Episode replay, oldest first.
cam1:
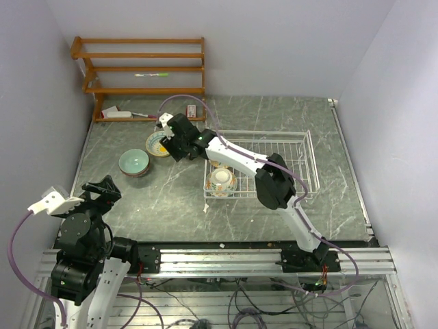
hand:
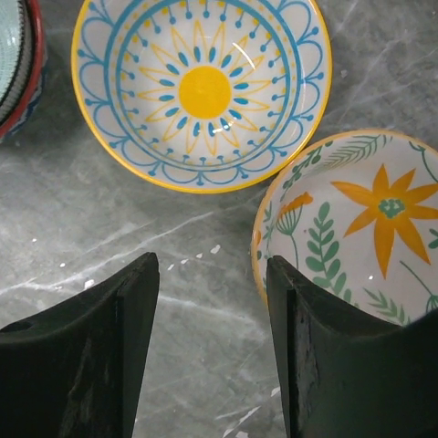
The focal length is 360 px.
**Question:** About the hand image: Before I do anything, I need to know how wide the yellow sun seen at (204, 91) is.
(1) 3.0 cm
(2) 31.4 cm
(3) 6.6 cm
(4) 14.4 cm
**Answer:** (1)

